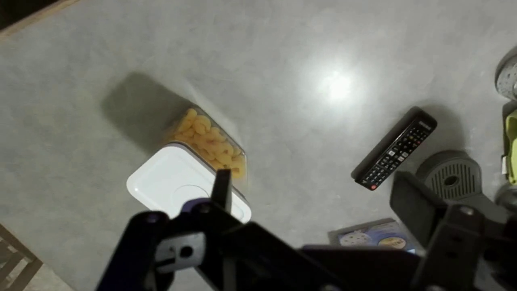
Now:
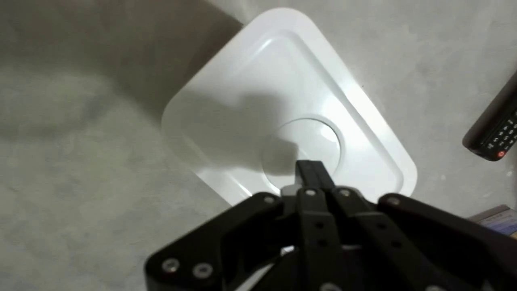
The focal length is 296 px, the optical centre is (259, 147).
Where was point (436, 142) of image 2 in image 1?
[331, 174]
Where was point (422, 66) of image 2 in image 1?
[315, 129]
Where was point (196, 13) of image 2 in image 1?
[167, 98]
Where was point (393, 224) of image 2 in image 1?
on the gripper
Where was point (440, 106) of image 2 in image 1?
[330, 153]
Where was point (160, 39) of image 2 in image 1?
[147, 110]
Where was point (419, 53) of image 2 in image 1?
[311, 121]
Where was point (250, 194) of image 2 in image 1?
[170, 212]
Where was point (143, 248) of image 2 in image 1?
hidden
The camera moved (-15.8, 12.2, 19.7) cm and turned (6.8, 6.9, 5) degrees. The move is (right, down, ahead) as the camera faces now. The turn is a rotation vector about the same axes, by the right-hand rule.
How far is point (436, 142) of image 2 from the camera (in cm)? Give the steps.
Same point in image 1: (331, 174)
Lens distortion: small
With the camera's turn undone = (331, 174) rotated by (-6.8, -6.9, -5) degrees = (299, 204)
Shift in x = 299 − 436 = -137 px
Pixels from centre = 299 − 259 = 40 px
Depth = (focal length × move right − pixels from centre × move ahead) ÷ shift = (296 × (-15.8) − 40 × 19.7) ÷ (-137) = (-4676.8 − 788) ÷ (-137) = -5464.8 ÷ (-137) = 39.9 cm
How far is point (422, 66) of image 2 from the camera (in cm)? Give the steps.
Same point in image 1: (315, 129)
Lens distortion: small
With the camera's turn undone = (315, 129) rotated by (-6.8, -6.9, -5) degrees = (278, 161)
Shift in x = 278 − 422 = -144 px
Pixels from centre = 278 − 259 = 19 px
Depth = (focal length × move right − pixels from centre × move ahead) ÷ shift = (296 × (-15.8) − 19 × 19.7) ÷ (-144) = (-4676.8 − 374.3) ÷ (-144) = -5051.1 ÷ (-144) = 35.1 cm
